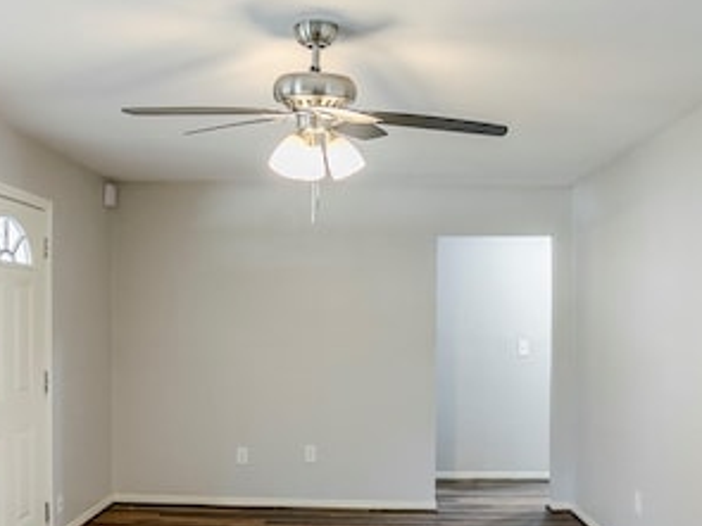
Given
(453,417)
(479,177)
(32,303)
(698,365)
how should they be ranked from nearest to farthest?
(698,365), (32,303), (479,177), (453,417)

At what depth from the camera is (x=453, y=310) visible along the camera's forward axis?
5921 millimetres

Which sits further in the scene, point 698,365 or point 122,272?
point 122,272

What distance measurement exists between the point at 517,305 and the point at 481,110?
2947mm

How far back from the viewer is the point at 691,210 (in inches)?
130

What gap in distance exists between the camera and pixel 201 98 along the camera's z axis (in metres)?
3.14

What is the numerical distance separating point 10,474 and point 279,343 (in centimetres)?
205

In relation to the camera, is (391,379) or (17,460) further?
(391,379)

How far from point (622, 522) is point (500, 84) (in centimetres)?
270

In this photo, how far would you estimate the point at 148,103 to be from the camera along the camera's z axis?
3.25 metres

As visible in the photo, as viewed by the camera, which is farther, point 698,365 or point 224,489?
point 224,489

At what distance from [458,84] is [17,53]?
1.76 m

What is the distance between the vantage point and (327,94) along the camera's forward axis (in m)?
2.33

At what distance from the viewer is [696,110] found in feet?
10.8

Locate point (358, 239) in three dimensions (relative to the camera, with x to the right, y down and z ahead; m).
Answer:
(0.05, -0.15, 5.06)

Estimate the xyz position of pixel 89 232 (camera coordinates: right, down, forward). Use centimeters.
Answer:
(-180, -19, 466)

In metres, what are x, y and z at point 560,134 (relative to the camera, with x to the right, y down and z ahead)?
(1.13, -0.67, 3.73)

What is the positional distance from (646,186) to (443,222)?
1.56 metres

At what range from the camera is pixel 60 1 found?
7.44 feet

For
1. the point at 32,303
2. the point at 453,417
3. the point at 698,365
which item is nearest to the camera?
the point at 698,365

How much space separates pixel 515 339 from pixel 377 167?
7.41 ft

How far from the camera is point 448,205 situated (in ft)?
16.6

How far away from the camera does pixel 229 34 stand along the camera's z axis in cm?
250
